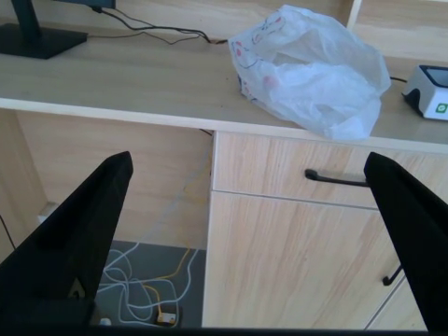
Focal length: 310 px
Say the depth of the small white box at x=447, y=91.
523 millimetres
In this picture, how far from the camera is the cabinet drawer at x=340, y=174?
528 millimetres
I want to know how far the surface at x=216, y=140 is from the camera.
508 millimetres
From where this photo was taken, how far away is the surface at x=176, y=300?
1200 millimetres
